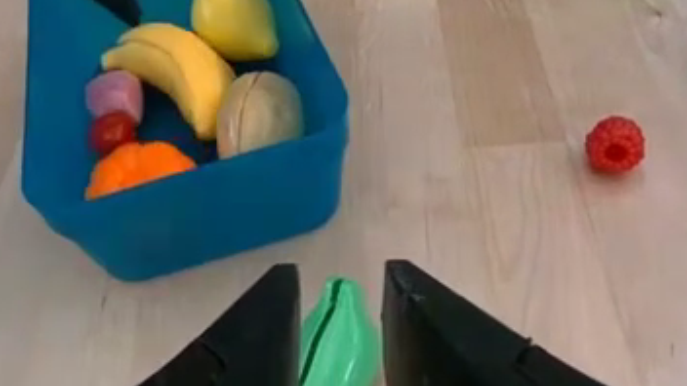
In the direction the gripper is pointing, how far off is the green pea pod located at (326, 385)? Reply in plain English.
Answer: The forward distance from the fingertips along the tool axis to the green pea pod located at (326, 385) is 7.4 cm.
Does the teal tupperware located at (166, 209) sit on the left-hand side of the gripper in this picture? (yes/no)
Answer: yes
How far forward must the end effector still travel before its fingertips draw level with the teal tupperware located at (166, 209)? Reply in plain English.
Answer: The forward offset of the teal tupperware located at (166, 209) from the gripper's fingertips along the approach axis is 12.3 cm.
